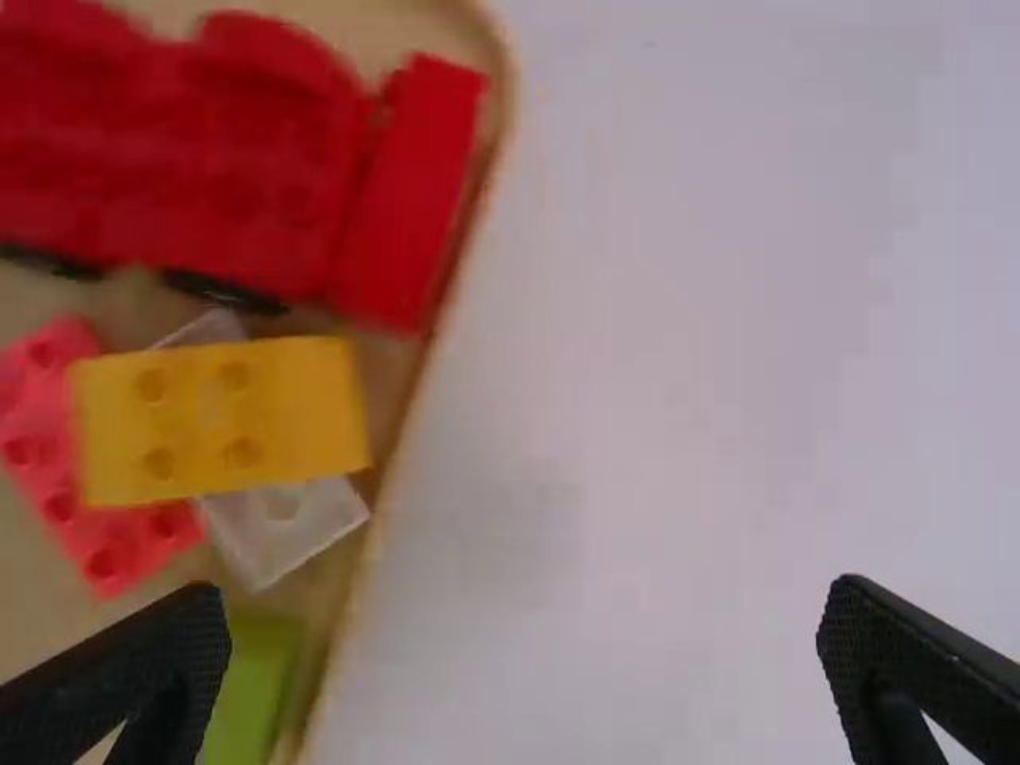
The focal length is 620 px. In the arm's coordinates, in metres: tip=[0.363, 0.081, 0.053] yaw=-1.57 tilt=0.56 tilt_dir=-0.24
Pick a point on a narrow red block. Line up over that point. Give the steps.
Narrow red block: pixel (410, 182)
Spot straight below the gripper: (484, 533)
Error right in the image: about -0.020 m
Error up in the image: about 0.086 m
Image right, in the arm's axes = (cos(yaw), sin(yaw)) = (cos(-1.57), sin(-1.57)) = (0.001, -1.000)
Image up, in the arm's axes = (-sin(yaw), cos(yaw)) = (1.000, 0.001)
Move = error right * image right + error up * image up = -0.020 * (0.001, -1.000) + 0.086 * (1.000, 0.001) = (0.086, 0.020) m
Goal = tip + move = (0.363, 0.081) + (0.086, 0.020) = (0.449, 0.101) m
Distance to move = sqrt(0.086^2 + 0.020^2) = 0.088 m
Lined up before the move (within 0.02 m)? 0.088 >= 0.02, so no
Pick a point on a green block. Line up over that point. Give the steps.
Green block: pixel (247, 687)
Spot straight below the gripper: (484, 533)
Error right in the image: about -0.055 m
Error up in the image: about -0.027 m
Image right, in the arm's axes = (cos(yaw), sin(yaw)) = (cos(-1.57), sin(-1.57)) = (0.001, -1.000)
Image up, in the arm's axes = (-sin(yaw), cos(yaw)) = (1.000, 0.001)
Move = error right * image right + error up * image up = -0.055 * (0.001, -1.000) + (-0.027) * (1.000, 0.001) = (-0.027, 0.055) m
Goal = tip + move = (0.363, 0.081) + (-0.027, 0.055) = (0.336, 0.136) m
Distance to move = sqrt((-0.027)^2 + 0.055^2) = 0.061 m
Lined up before the move (within 0.02 m)? 0.061 >= 0.02, so no
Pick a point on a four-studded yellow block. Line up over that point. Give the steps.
Four-studded yellow block: pixel (225, 418)
Spot straight below the gripper: (484, 533)
Error right in the image: about -0.059 m
Error up in the image: about 0.032 m
Image right, in the arm's axes = (cos(yaw), sin(yaw)) = (cos(-1.57), sin(-1.57)) = (0.001, -1.000)
Image up, in the arm's axes = (-sin(yaw), cos(yaw)) = (1.000, 0.001)
Move = error right * image right + error up * image up = -0.059 * (0.001, -1.000) + 0.032 * (1.000, 0.001) = (0.032, 0.059) m
Goal = tip + move = (0.363, 0.081) + (0.032, 0.059) = (0.395, 0.140) m
Distance to move = sqrt(0.032^2 + 0.059^2) = 0.067 m
Lined up before the move (within 0.02 m)? 0.067 >= 0.02, so no
